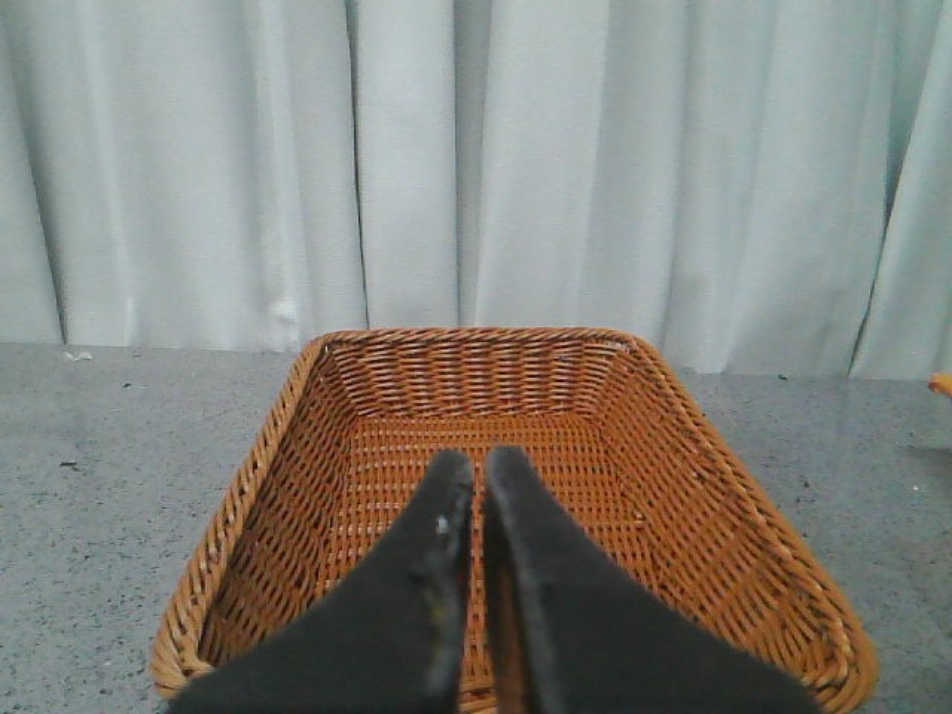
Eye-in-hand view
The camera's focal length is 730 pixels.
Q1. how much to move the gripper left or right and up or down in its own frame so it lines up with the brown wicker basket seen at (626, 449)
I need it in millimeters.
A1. It's 98 millimeters right and 159 millimeters down in the gripper's frame.

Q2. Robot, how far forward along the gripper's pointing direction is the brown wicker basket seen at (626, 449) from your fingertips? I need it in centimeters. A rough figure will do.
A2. Estimated 30 centimeters.

